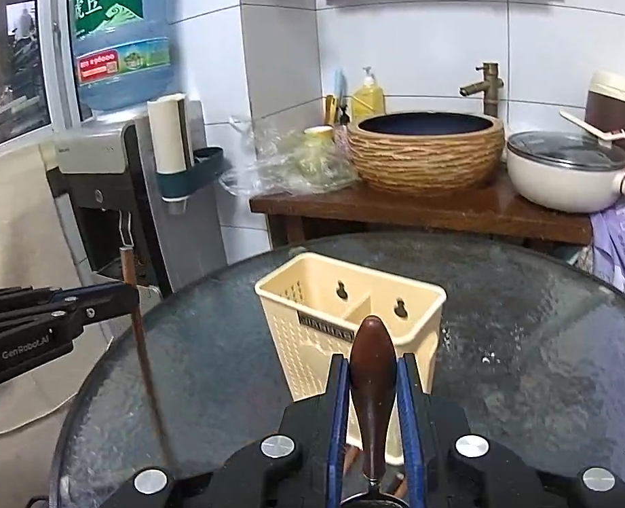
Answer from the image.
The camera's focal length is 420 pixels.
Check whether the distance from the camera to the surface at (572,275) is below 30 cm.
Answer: No.
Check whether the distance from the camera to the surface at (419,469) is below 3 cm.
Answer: No.
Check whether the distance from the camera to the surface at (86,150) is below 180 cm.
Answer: Yes.
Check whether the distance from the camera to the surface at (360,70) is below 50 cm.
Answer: No.
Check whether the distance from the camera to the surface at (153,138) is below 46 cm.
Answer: No.
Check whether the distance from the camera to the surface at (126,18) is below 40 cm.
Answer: No.
